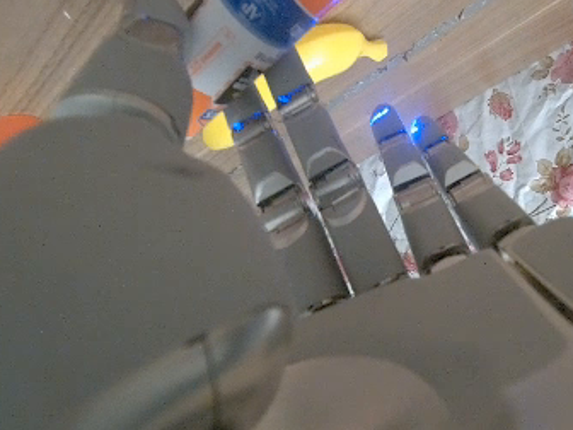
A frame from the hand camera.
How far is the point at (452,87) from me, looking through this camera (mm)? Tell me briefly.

About 462 millimeters from the camera.

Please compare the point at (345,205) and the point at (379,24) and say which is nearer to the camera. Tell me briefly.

The closer one is the point at (345,205).

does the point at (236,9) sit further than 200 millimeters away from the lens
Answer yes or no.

No.

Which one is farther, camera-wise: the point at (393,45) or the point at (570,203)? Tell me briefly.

The point at (570,203) sits farther back.

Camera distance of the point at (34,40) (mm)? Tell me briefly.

It's roughly 215 millimeters from the lens.

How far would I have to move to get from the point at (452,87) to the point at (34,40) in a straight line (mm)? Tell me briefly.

About 424 millimeters apart.

